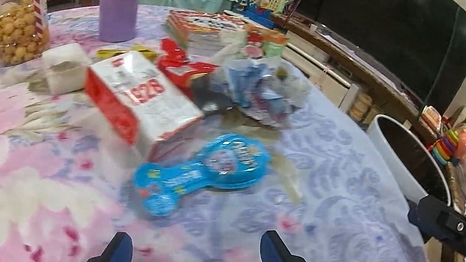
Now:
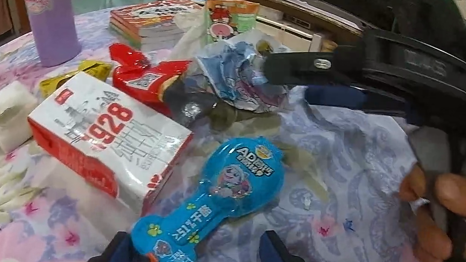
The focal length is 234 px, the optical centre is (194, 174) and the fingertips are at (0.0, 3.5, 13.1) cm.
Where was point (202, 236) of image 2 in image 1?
[186, 191]
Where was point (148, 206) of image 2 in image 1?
[154, 156]
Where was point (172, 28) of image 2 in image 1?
[216, 40]
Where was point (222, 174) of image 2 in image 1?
[216, 153]
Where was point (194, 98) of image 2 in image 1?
[215, 99]
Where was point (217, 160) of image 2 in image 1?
[216, 144]
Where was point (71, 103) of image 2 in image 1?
[122, 68]
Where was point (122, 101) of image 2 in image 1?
[159, 79]
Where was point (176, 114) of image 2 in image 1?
[197, 102]
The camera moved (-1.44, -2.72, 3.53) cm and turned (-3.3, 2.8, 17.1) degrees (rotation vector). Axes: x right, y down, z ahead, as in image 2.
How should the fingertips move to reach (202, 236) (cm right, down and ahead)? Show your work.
Match in image 1: (186, 191)
Lens distortion: small
With the camera's turn undone = (186, 191) rotated by (3.3, -2.8, -17.1) degrees = (178, 181)
Parallax in y = 181 - 236 = -55 px
Pixels from centre = 181 - 174 = 7 px
Depth = (focal length * move down - pixels from centre * move ahead) / parallax = (234 * (-2.72) - 7 * 3.53) / (-55) = (-636.48 - 24.71) / (-55) = -661.19 / (-55) = 12.0 cm
Right of the camera = (x - centre x) * depth / focal length = (202 - 194) * 12.0 / 234 = 0.4 cm
Down from the camera = (y - centre y) * depth / focal length = (236 - 174) * 12.0 / 234 = 3.2 cm
From the fingertips = (right, down, depth) - fingertips = (0.4, 3.2, 12.0) - (0.0, 3.5, 13.1) = (0.4, -0.3, -1.1) cm
Is that point where the fingertips would close? yes
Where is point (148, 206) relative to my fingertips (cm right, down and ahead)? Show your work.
Match in image 1: (154, 156)
Lens distortion: small
With the camera's turn undone = (154, 156) rotated by (3.3, -2.8, -17.1) degrees = (136, 157)
Parallax in y = 157 - 206 = -49 px
Pixels from centre = 157 - 174 = -17 px
Depth = (focal length * move down - pixels from centre * move ahead) / parallax = (234 * (-2.72) - (-17) * 3.53) / (-49) = (-636.48 - (-60.01)) / (-49) = -576.47 / (-49) = 11.8 cm
Right of the camera = (x - centre x) * depth / focal length = (148 - 194) * 11.8 / 234 = -2.3 cm
Down from the camera = (y - centre y) * depth / focal length = (206 - 174) * 11.8 / 234 = 1.6 cm
From the fingertips = (right, down, depth) - fingertips = (-2.3, 1.6, 11.8) - (0.0, 3.5, 13.1) = (-2.3, -1.9, -1.3) cm
Is that point where the fingertips would close? no
